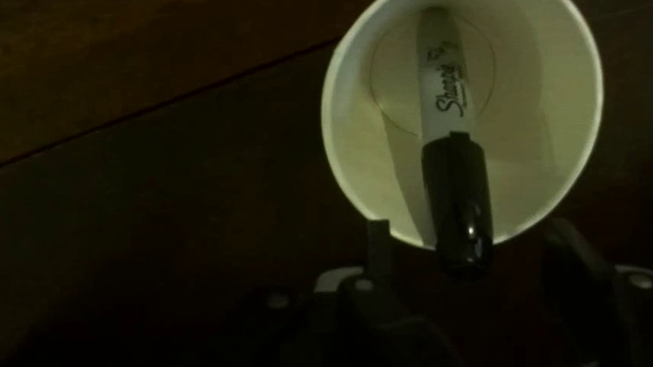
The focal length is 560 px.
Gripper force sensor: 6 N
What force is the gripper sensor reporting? The gripper force sensor reports 6 N.
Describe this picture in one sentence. A dimly lit view from above shows a black-capped Sharpie marker resting in a white cup on a dark wooden surface, with dark gripper fingers at the bottom edge.
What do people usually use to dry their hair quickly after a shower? A hair dryer
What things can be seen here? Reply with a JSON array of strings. ["white cup", "Sharpie marker", "dark wooden surface", "gripper fingers"]
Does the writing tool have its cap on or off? Cap on
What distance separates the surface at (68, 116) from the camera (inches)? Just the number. 11.9
